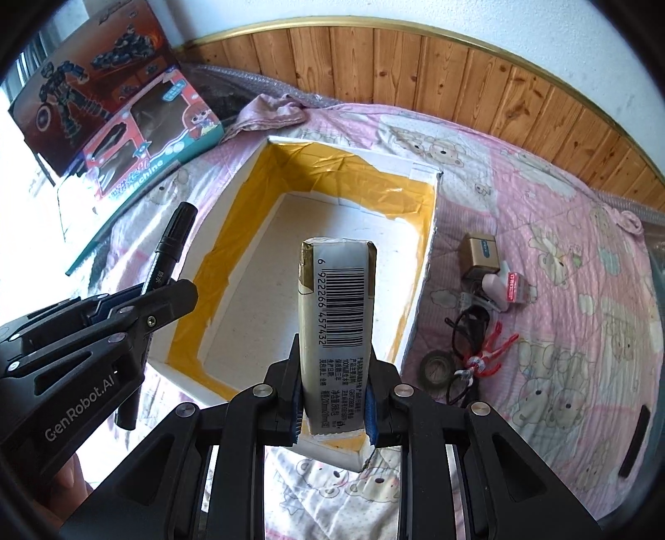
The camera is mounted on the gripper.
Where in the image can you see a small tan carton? 478,251
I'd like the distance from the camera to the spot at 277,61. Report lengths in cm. ~40.8cm
